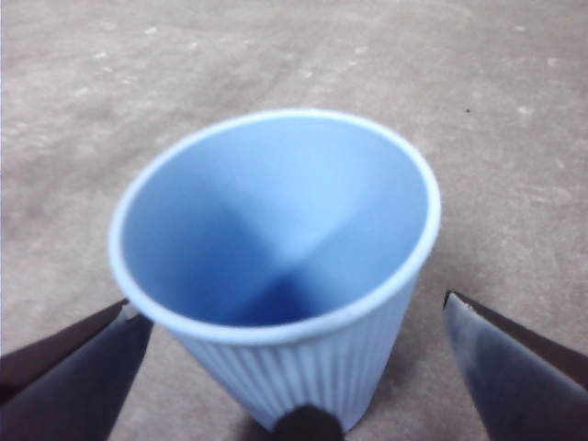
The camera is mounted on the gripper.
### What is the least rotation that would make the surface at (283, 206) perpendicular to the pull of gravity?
77°.

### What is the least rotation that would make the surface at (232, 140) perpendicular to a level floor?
17°.

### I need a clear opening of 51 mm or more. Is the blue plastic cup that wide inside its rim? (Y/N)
Y.

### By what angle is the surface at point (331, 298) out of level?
79°.

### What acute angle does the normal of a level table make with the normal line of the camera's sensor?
45°.

